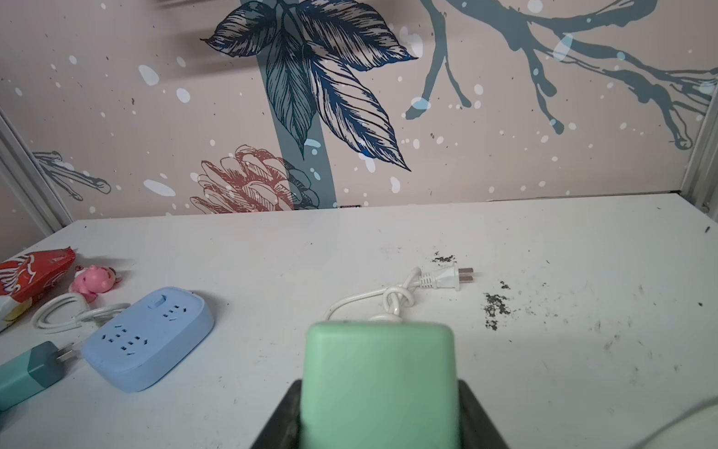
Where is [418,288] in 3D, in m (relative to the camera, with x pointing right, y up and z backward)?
(0.070, -0.069, -0.355)

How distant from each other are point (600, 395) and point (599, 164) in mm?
365

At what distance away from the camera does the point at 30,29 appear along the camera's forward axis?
54.9 cm

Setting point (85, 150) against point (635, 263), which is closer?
point (635, 263)

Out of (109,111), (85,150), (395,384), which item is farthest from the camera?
(85,150)

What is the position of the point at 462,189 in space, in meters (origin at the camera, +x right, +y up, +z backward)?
(0.181, 0.057, -0.524)

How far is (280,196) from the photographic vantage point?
0.607 metres

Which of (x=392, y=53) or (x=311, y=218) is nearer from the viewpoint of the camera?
(x=392, y=53)

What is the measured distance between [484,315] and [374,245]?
0.179 meters

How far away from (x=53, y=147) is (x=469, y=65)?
2.635 feet

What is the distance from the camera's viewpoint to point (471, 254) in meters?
0.386

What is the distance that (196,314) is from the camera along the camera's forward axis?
13.42 inches

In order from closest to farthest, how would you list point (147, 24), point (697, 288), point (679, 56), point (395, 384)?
1. point (395, 384)
2. point (697, 288)
3. point (679, 56)
4. point (147, 24)

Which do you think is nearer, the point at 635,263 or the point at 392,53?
the point at 635,263

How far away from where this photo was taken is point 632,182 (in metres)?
0.456

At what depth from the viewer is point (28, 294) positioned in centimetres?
42.5

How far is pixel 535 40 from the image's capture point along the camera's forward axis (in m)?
0.403

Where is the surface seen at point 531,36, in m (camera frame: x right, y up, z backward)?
(0.237, 0.240, -0.402)

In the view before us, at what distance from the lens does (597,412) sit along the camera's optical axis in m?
0.218

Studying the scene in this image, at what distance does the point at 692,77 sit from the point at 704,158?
111 mm

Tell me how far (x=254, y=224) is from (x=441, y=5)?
17.04 inches

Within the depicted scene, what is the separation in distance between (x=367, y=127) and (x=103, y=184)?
57.1 cm

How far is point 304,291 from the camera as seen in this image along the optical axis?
38.7 centimetres
